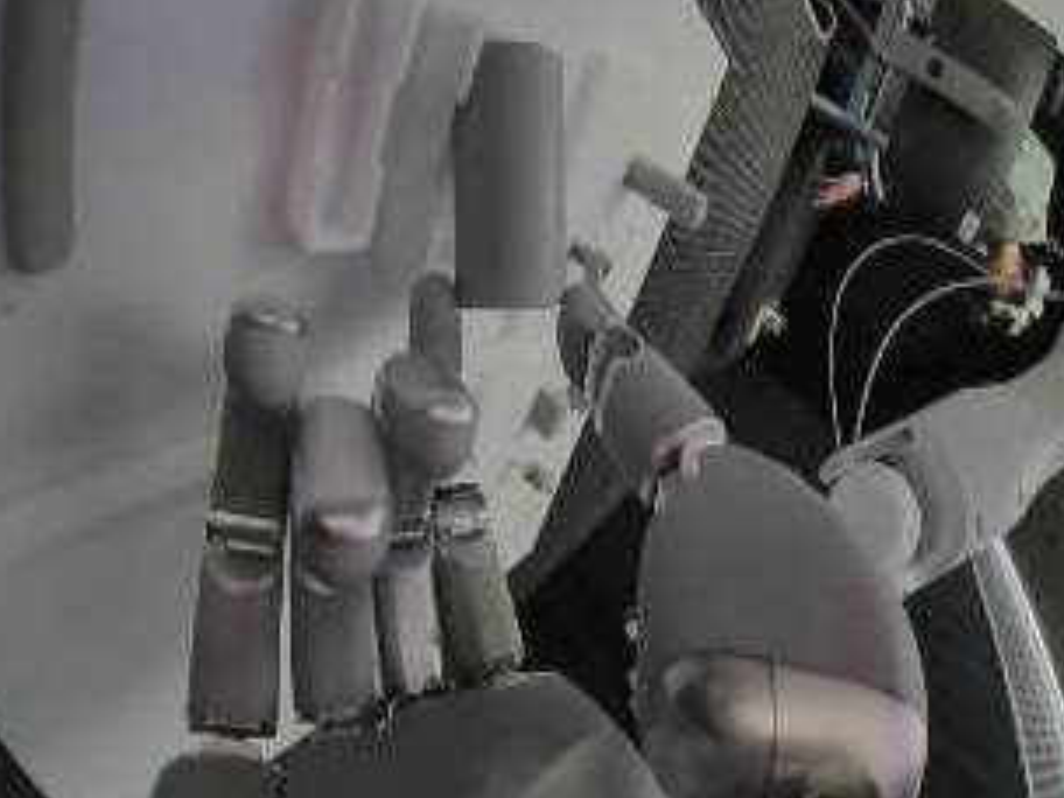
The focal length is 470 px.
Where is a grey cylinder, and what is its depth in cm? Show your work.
Location: (505, 145)
Edges: (456, 175), (565, 175)
Size in the image = 565 - 456 = 109 px
Actual size ≈ 2.9 cm
Distance from the camera = focal length × actual size / size in the image = 470 × 2.9 / 109 = 12.5 cm
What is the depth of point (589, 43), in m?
0.162
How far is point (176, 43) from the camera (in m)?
0.068
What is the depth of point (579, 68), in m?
0.166
